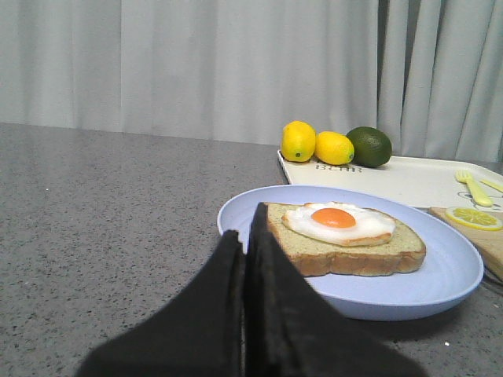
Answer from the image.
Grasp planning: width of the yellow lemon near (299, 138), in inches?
2.2
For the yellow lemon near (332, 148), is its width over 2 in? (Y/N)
Y.
